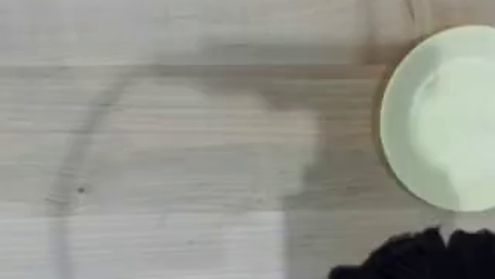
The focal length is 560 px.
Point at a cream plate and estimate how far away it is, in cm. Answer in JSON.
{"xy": [471, 106], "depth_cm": 35.4}
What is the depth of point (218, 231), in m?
0.360
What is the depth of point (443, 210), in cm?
36.8
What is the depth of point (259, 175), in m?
0.356
